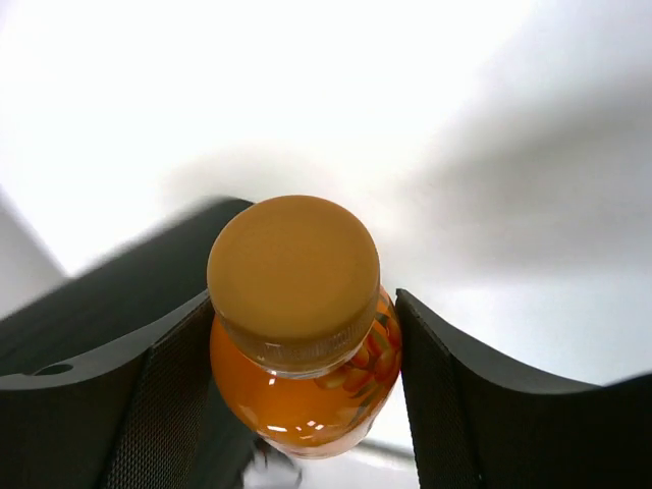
Tell me how wide the orange bottle is. Use centimetres. A rough figure will do. 6cm.
Tell me the distance from the camera to the orange bottle. Use centimetres. A rough figure will do. 8cm.
